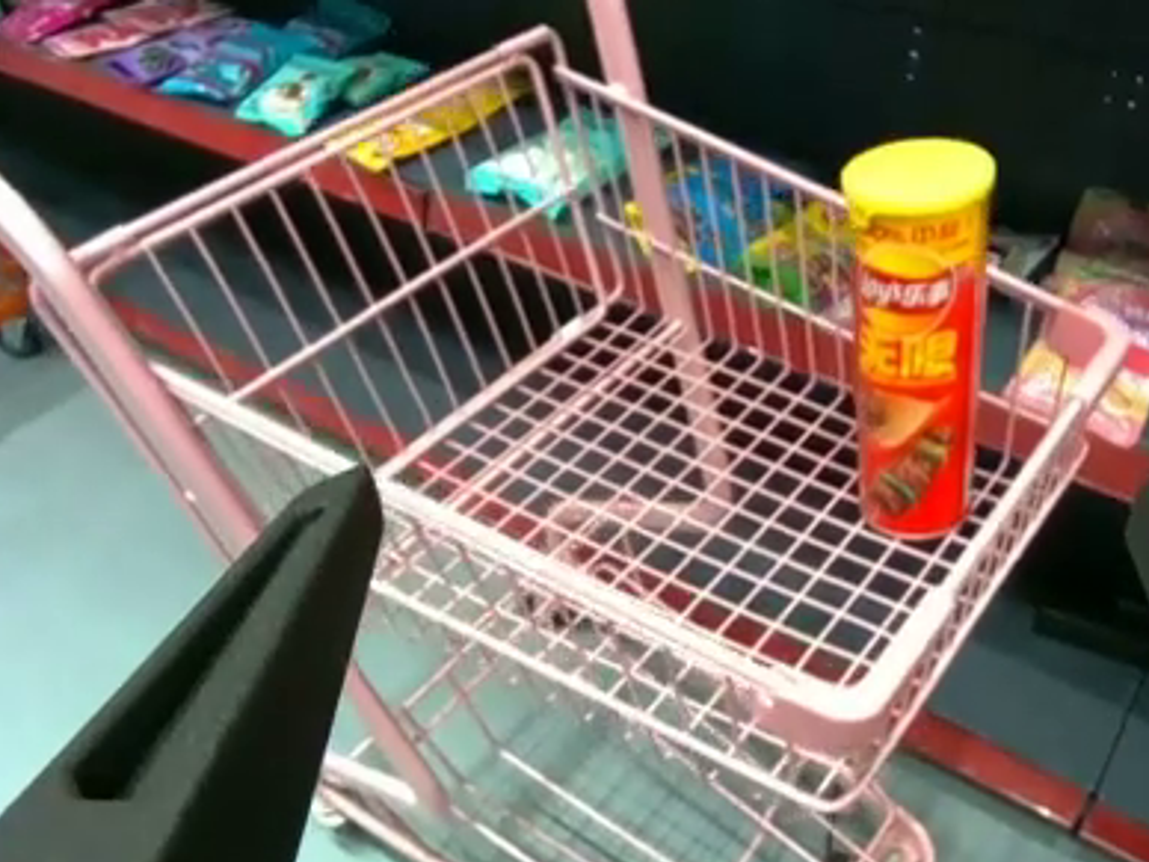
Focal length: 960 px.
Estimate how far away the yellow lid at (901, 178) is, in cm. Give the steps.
Physical size ≈ 6.8 cm
Edge pixels: (842, 180), (993, 175)
Size in the image = √((993 - 842)² + (180 - 175)²) = 151 px
Depth = focal length · physical size / size in the image = 960 · 6.8 / 151 = 43.2 cm
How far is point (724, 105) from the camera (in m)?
1.09
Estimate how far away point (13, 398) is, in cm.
164.2
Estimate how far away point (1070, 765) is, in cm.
102.9
